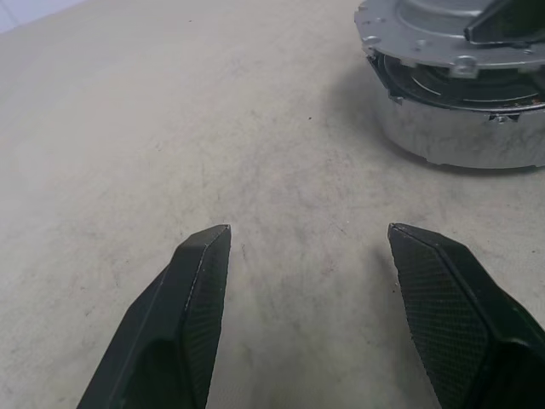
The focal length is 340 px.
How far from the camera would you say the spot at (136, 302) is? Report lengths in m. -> The depth is 0.067 m.
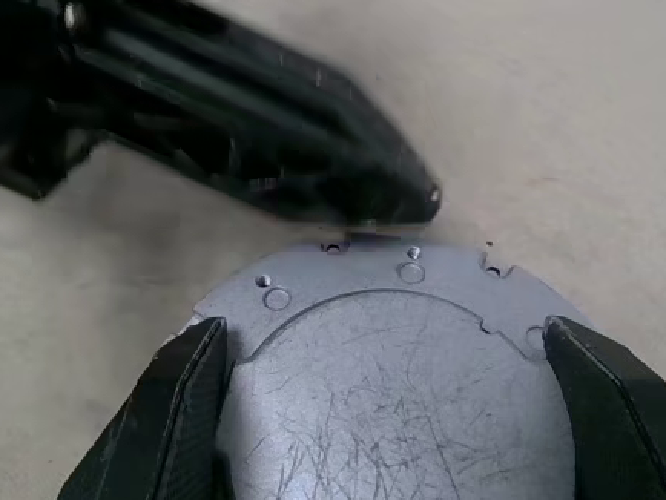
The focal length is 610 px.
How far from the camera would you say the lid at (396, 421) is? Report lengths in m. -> The depth is 0.094 m.
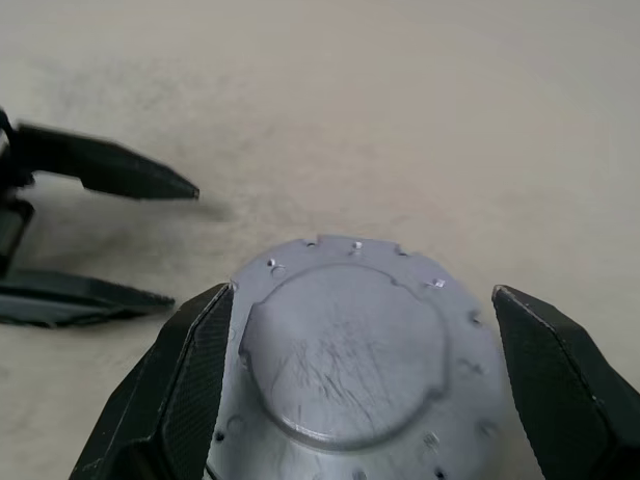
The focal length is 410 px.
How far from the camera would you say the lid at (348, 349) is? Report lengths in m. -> The depth is 0.103 m.
